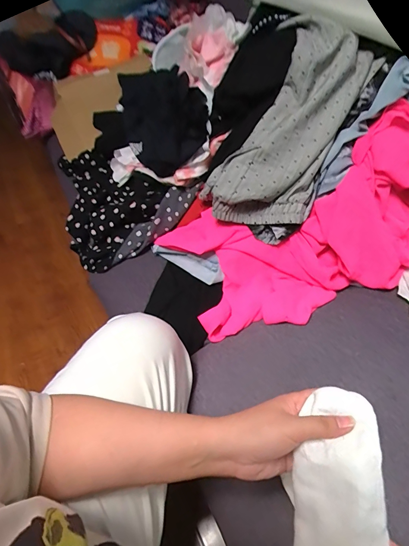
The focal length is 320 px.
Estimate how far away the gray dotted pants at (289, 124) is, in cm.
61.2
